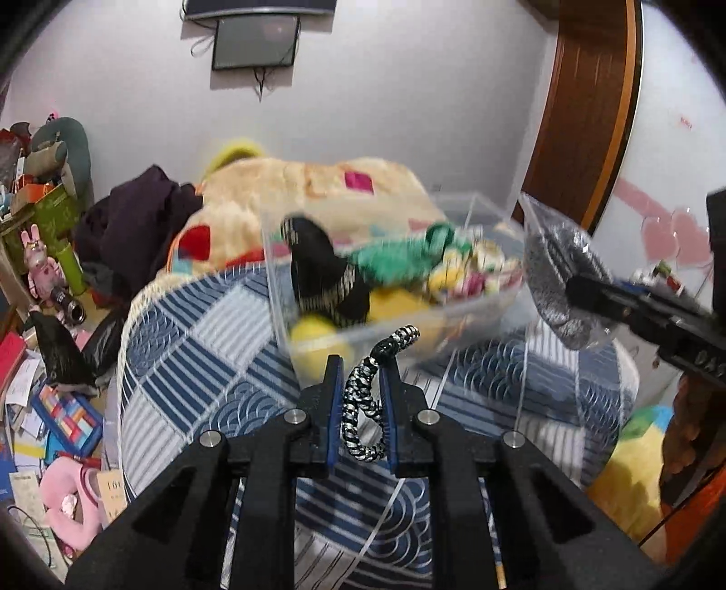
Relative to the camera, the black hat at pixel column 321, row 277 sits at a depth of 17.1 cm.
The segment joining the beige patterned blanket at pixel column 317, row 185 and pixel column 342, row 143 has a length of 92.3 cm.
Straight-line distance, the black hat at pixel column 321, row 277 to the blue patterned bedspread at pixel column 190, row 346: 15.5 cm.
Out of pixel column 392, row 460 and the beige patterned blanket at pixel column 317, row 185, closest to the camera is pixel column 392, row 460.
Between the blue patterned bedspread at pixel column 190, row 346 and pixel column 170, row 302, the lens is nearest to the blue patterned bedspread at pixel column 190, row 346.
